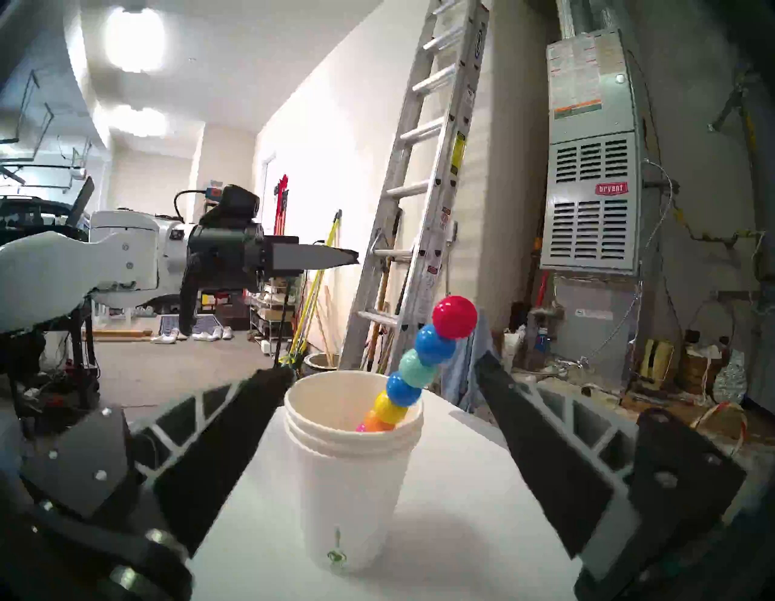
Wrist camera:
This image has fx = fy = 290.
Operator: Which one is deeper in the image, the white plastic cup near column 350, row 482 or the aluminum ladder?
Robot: aluminum ladder
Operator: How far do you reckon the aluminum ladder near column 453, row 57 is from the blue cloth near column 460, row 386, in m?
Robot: 1.67
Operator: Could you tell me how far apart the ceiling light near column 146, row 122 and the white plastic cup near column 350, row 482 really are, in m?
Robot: 6.62
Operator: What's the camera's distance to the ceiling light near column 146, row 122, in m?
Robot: 4.30
